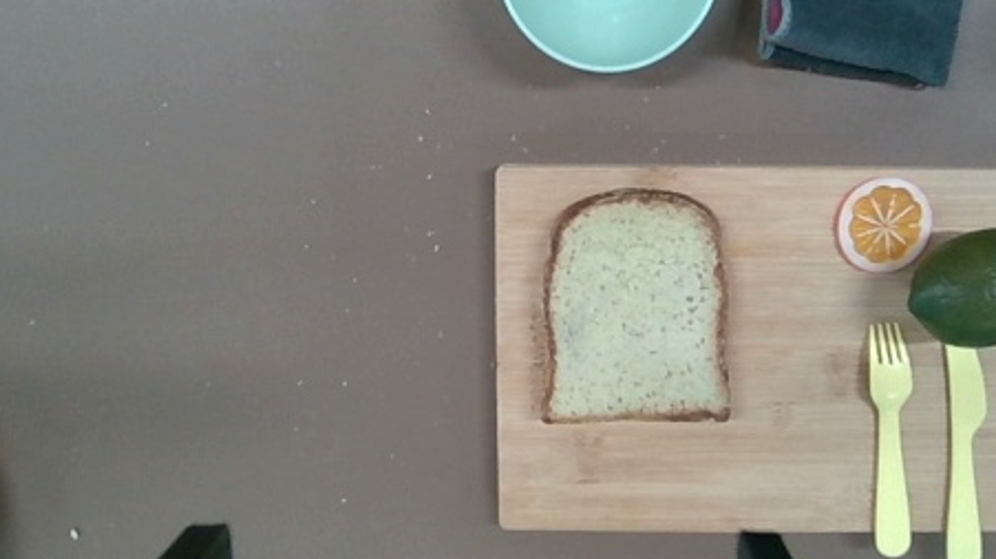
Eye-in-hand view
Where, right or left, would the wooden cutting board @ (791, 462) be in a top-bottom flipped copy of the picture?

right

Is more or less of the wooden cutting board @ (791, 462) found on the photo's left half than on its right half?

less

